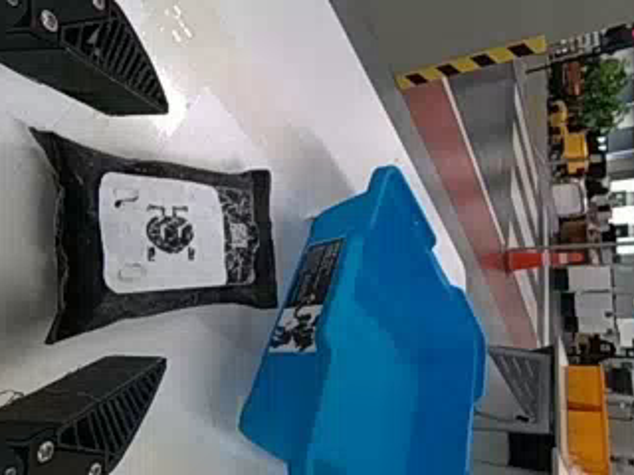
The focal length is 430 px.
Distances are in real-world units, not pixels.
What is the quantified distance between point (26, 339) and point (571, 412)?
2413mm

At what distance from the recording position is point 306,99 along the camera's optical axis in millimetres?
375

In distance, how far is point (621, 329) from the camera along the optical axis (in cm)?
837.3

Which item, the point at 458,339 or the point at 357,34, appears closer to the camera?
the point at 458,339

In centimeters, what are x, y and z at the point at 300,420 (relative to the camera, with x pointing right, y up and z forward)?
(-0.9, -10.0, 23.3)

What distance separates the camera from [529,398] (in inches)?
87.20

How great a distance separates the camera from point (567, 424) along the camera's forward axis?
2047 mm

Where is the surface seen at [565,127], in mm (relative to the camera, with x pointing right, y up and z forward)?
(5176, 2295, 8778)

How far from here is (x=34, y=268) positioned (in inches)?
7.34

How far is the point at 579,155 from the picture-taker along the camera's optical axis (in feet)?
27.437

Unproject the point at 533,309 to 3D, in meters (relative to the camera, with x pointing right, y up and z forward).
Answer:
(3.055, -1.019, 5.969)

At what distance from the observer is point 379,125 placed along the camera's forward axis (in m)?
0.495

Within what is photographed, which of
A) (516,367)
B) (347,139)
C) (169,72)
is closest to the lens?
(169,72)

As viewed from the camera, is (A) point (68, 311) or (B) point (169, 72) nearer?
(A) point (68, 311)

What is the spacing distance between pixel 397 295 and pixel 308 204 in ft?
0.506

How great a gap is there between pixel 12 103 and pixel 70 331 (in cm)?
10.2

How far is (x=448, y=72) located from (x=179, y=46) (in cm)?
236.5

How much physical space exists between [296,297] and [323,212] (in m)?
0.081

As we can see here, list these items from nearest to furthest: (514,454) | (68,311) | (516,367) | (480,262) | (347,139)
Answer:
(68,311)
(347,139)
(516,367)
(514,454)
(480,262)

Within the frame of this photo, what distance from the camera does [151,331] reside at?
0.231 meters

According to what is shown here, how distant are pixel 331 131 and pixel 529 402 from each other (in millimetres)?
2354

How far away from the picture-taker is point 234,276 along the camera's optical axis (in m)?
0.243

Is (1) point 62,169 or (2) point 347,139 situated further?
(2) point 347,139
